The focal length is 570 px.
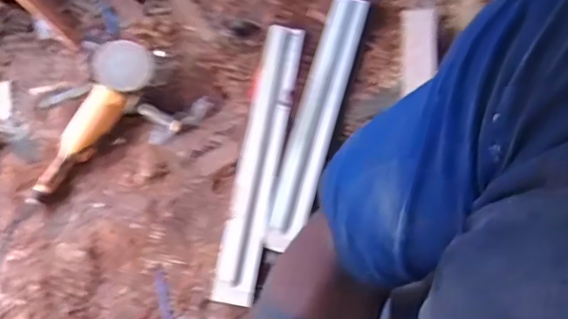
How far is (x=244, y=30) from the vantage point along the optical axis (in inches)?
70.90

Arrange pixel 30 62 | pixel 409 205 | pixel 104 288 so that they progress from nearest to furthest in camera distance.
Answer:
pixel 409 205 → pixel 104 288 → pixel 30 62

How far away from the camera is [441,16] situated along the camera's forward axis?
1872 mm

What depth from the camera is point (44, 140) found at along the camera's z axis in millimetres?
1592

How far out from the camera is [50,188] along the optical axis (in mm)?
1492

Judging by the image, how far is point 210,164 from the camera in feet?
5.210

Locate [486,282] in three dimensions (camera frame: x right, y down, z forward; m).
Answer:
(0.087, 0.053, 0.244)

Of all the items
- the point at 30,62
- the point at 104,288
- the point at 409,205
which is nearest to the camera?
the point at 409,205

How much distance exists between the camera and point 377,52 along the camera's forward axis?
1.740m

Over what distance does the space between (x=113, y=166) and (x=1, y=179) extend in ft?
1.001

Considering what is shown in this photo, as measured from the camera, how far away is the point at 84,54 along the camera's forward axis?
1710mm

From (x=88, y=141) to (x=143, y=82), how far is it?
0.859ft

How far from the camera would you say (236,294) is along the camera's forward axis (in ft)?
4.717

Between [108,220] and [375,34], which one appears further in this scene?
[375,34]

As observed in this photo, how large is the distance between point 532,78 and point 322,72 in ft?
4.913

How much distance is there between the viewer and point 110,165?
1.564m

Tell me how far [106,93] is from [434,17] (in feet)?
3.508

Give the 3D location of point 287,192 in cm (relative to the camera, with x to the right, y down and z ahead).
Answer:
(0.9, 8.9, 155.5)

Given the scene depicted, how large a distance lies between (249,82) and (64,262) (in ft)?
2.346

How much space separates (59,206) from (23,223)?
0.324 feet

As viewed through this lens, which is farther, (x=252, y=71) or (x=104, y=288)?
(x=252, y=71)

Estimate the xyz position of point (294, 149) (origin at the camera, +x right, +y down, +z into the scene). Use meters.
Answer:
(0.029, -0.028, 1.611)

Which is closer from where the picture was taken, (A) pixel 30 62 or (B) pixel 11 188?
(B) pixel 11 188
